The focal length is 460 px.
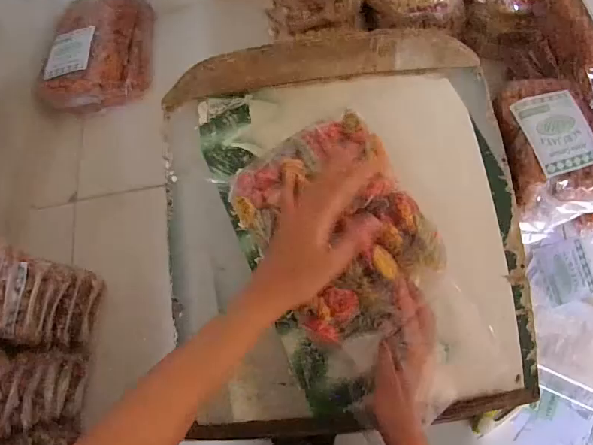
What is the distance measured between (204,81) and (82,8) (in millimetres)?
463

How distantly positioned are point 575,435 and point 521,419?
107mm

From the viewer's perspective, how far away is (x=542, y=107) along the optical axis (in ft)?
1.61

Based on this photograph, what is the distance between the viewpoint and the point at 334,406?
1.454ft

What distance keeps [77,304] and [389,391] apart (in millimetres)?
468

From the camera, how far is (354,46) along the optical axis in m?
0.48

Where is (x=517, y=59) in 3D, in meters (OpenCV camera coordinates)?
(0.363, -0.267, 0.655)

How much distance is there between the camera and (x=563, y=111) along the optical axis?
0.49 metres

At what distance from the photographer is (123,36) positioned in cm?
73.7

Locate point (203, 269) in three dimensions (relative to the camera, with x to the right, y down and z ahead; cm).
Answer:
(-10.0, 5.0, 48.8)

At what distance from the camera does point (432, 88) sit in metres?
0.52

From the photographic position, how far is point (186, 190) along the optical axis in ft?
1.69

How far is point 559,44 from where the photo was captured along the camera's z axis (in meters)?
0.56

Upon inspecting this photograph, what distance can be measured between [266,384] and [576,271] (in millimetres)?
505

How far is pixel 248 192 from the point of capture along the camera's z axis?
46.8 centimetres

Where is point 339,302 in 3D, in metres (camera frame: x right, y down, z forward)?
(0.041, 0.075, 0.429)

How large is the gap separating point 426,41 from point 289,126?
0.19 metres
